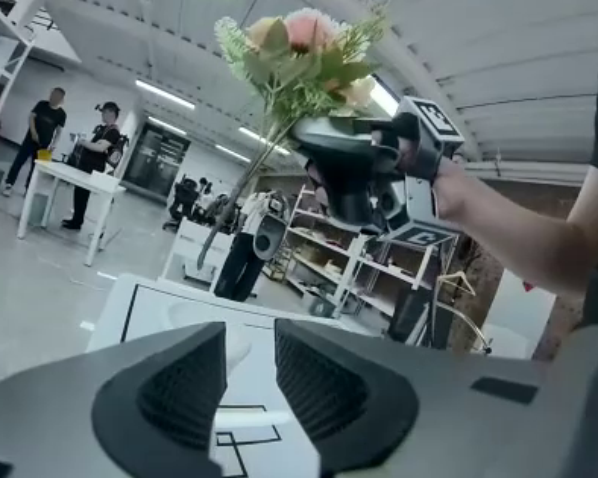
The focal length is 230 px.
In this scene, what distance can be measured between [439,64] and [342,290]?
9.397 ft

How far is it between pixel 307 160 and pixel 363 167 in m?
0.06

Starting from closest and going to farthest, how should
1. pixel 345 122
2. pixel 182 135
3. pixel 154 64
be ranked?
pixel 345 122, pixel 154 64, pixel 182 135

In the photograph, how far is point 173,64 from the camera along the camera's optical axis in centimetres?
268.1

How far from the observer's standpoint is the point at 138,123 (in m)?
3.62

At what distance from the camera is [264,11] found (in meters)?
1.54

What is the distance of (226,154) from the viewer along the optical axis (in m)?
4.22

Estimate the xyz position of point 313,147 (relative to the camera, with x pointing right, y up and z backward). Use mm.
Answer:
(16, 86, -210)

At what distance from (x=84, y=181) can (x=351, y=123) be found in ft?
7.03

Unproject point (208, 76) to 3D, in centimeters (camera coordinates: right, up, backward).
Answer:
(-134.7, 257.8, -288.0)

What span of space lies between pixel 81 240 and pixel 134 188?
2397mm

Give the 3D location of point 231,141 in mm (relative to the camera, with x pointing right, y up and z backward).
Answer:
(-1291, 1916, -4104)

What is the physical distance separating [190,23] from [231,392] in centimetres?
333.3

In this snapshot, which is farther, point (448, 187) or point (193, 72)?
point (193, 72)

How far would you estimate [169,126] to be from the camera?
11.814 ft

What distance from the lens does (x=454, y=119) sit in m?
2.17

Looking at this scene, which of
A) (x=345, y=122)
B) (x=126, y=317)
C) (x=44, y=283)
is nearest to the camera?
(x=345, y=122)

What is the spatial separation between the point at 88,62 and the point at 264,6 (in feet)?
13.58

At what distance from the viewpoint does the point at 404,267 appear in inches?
127.72

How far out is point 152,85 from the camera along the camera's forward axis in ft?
9.68

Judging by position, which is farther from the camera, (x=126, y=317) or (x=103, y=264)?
(x=103, y=264)

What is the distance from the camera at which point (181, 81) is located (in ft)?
10.46
